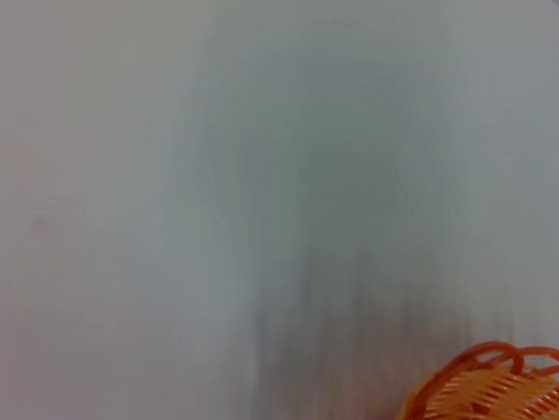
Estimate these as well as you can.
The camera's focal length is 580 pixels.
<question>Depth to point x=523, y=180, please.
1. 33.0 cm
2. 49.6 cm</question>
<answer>1</answer>
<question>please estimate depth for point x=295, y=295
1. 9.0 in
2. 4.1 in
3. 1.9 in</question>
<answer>1</answer>
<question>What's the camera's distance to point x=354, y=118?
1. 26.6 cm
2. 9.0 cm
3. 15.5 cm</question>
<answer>1</answer>
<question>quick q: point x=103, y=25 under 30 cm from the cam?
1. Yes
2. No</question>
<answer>1</answer>
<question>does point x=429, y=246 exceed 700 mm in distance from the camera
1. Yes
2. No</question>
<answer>2</answer>
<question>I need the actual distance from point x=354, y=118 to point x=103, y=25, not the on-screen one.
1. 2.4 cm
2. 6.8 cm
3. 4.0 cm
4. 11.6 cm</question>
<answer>4</answer>
